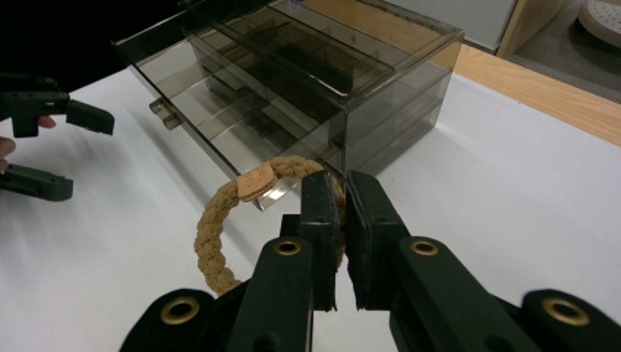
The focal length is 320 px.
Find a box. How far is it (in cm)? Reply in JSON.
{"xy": [309, 78], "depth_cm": 21.9}
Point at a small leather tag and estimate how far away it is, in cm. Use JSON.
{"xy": [257, 181], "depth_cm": 10.2}
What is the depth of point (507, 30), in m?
1.252
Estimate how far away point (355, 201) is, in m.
0.087
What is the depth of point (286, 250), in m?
0.071
